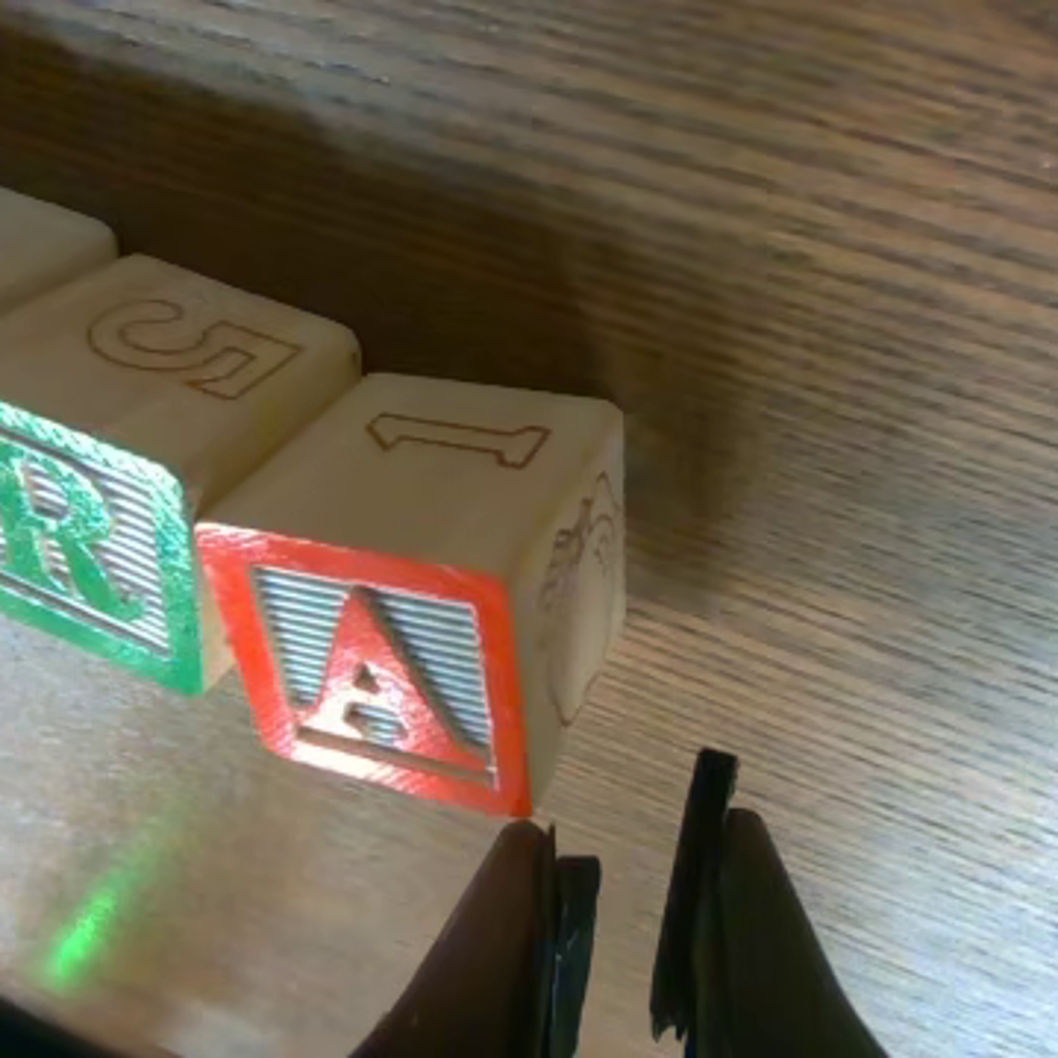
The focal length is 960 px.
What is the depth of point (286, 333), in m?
0.098
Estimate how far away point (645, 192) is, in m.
0.084
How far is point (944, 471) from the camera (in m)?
0.089
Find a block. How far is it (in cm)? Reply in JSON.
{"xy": [412, 553], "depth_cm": 7.7}
